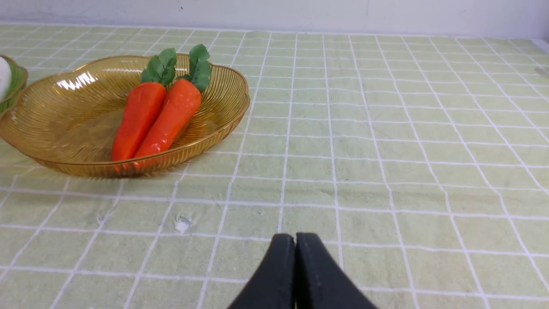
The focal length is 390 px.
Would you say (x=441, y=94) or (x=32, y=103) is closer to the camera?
(x=32, y=103)

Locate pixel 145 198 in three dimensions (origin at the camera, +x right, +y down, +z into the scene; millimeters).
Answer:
(-120, 32, 342)

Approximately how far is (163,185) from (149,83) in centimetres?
14.2

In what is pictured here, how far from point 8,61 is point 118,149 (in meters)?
0.26

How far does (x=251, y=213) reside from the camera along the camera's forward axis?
0.33 meters

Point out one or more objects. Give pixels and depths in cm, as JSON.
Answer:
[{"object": "amber plate", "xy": [64, 124], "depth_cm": 43.5}]

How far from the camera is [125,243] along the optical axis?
29.9 cm

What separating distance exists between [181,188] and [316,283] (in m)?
0.29

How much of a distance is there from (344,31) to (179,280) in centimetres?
58.9

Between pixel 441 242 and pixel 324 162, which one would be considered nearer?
pixel 441 242

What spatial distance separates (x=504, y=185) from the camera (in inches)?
14.33

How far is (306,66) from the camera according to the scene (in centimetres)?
59.3

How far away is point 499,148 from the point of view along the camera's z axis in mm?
414

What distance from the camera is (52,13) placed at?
75.1 cm

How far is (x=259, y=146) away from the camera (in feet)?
1.35

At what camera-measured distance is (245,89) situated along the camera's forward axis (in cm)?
44.2

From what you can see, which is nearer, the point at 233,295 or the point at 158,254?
the point at 233,295

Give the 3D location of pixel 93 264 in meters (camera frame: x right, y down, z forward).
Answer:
(-0.137, 0.075, 0.283)
